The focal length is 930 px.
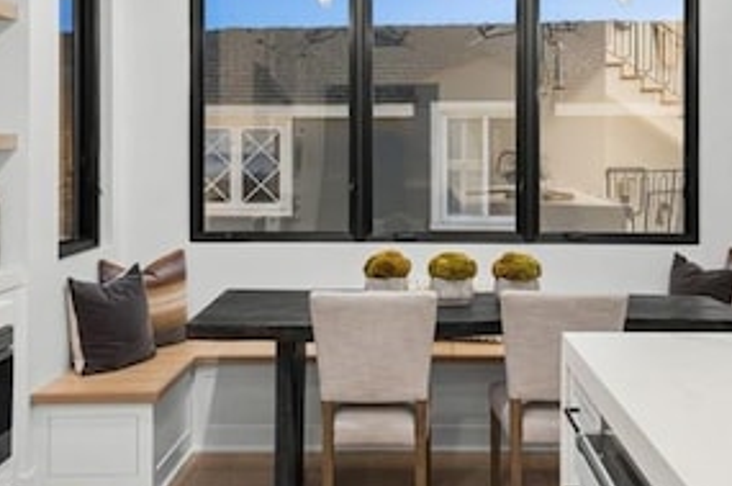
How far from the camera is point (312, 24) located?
15.8ft

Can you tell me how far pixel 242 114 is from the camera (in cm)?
488

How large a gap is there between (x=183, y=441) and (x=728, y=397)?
3206 millimetres

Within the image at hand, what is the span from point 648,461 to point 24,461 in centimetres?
301

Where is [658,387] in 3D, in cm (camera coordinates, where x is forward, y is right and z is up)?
(156, 49, -24)

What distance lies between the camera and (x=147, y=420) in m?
3.75

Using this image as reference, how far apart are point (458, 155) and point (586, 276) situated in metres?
0.92

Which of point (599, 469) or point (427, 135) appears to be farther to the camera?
point (427, 135)

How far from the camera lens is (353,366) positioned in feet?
11.0

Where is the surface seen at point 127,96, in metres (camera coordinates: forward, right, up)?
(4.76, -1.20, 0.75)

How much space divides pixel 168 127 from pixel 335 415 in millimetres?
2054

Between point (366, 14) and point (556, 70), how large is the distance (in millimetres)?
1036

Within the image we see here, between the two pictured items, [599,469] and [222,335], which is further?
[222,335]

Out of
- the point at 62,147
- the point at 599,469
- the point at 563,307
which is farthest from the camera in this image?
the point at 62,147

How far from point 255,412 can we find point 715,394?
10.4ft

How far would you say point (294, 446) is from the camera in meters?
3.68

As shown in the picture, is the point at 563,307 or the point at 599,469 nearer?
the point at 599,469

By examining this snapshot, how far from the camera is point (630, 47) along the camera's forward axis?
4.72 meters

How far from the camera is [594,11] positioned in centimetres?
468

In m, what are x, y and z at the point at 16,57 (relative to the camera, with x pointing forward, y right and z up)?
(3.46, -1.26, 0.68)

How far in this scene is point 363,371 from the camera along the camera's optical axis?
11.0 feet

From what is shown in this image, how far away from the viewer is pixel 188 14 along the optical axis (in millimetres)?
4756

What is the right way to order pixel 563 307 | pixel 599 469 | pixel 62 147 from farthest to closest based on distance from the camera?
pixel 62 147
pixel 563 307
pixel 599 469
